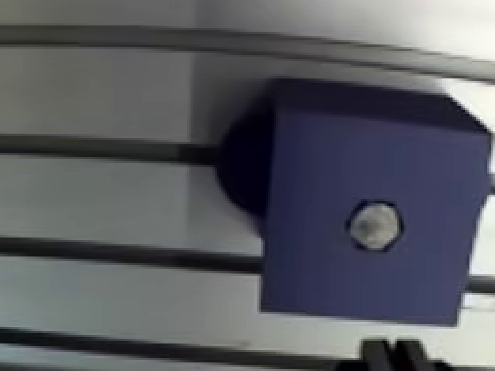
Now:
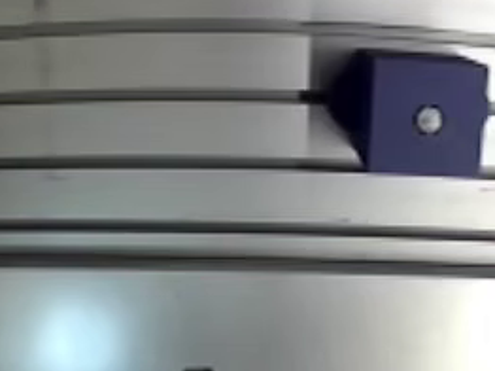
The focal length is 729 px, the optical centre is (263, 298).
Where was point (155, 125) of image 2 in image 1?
out of view
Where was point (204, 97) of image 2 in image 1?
[30, 148]
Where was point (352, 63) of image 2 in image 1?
[259, 105]
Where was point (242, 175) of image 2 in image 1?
[88, 269]
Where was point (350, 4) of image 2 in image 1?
[265, 2]
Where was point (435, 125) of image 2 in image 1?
[386, 235]
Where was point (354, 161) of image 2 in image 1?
[258, 260]
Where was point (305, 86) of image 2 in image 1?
[184, 136]
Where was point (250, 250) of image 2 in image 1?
out of view
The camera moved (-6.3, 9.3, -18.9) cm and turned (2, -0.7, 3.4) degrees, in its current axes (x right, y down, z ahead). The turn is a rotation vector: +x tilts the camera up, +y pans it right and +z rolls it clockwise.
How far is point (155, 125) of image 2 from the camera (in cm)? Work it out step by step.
Same point in image 1: out of view, so can't triangulate
Estimated depth ≈ 50.9 cm
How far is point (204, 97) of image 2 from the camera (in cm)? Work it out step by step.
Same point in image 1: (30, 148)
Lens distortion: too large to triangulate
Estimated depth ≈ 50.5 cm
